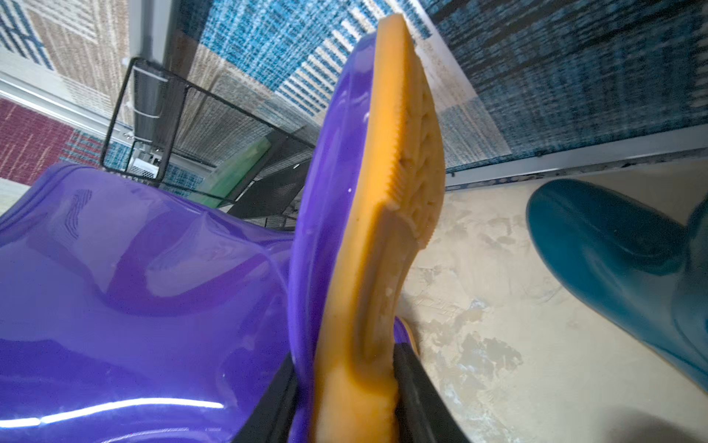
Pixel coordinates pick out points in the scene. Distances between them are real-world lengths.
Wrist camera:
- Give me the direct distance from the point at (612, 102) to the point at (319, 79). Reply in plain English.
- Straight-line distance, the point at (612, 102) to the point at (319, 79): 300 mm.
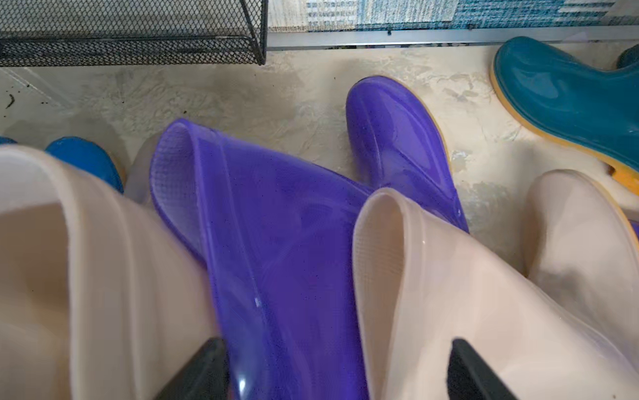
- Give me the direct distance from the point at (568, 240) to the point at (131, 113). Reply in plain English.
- Straight-line distance, the point at (568, 240) to the point at (131, 113): 471 mm.
